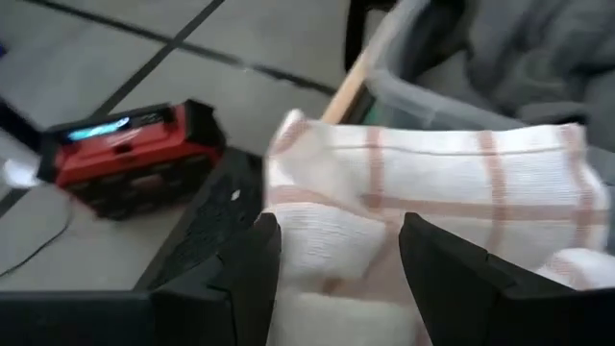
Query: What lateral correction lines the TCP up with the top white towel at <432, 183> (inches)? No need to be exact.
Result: 2 inches right
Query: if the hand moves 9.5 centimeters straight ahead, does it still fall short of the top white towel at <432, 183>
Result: no
